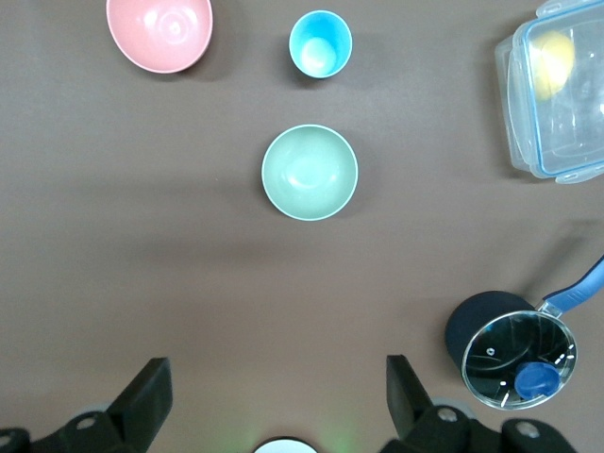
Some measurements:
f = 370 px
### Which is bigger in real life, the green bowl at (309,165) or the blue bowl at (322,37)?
the green bowl

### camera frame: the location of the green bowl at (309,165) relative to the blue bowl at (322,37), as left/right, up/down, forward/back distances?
left 0.018 meters; down 0.172 meters; forward 0.052 meters

